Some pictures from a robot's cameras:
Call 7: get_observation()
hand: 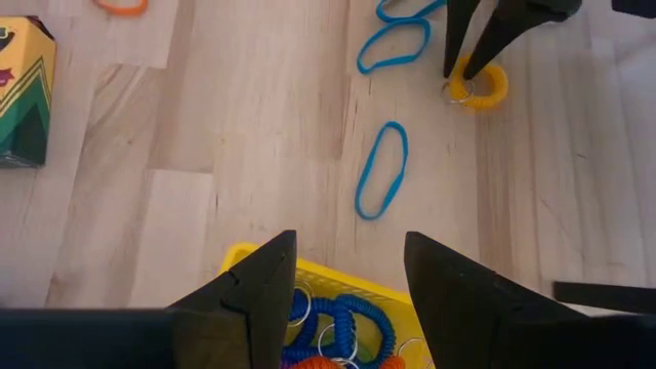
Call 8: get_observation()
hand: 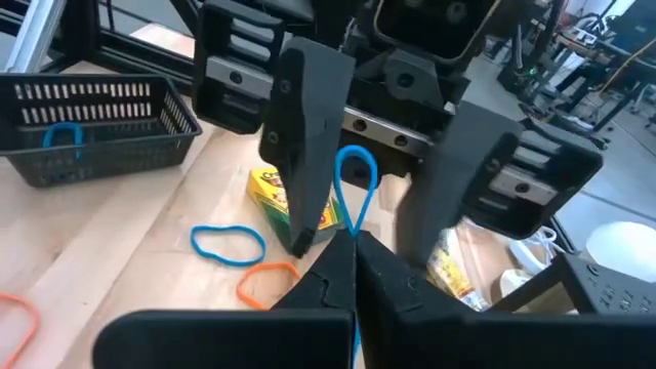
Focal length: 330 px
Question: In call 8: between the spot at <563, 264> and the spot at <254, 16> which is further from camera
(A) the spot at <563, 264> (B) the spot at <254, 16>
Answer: (A)

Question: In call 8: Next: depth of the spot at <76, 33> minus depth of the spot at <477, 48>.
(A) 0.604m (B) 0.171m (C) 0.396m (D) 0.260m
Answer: (D)

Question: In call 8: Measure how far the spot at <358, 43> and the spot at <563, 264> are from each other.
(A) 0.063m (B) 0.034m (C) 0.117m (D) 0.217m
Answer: (D)

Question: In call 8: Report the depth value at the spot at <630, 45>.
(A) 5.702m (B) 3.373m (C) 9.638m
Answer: (B)

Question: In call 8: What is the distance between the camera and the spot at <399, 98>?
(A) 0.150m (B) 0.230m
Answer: (A)

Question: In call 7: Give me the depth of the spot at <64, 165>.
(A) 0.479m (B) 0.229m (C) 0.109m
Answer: (B)

